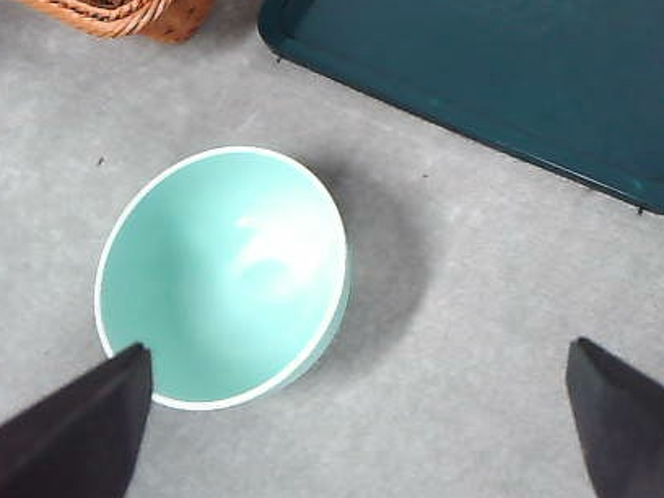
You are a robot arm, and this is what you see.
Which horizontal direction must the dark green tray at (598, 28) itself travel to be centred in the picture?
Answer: left
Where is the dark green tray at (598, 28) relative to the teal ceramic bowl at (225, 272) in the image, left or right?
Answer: right
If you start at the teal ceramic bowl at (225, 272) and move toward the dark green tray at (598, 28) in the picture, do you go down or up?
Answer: up
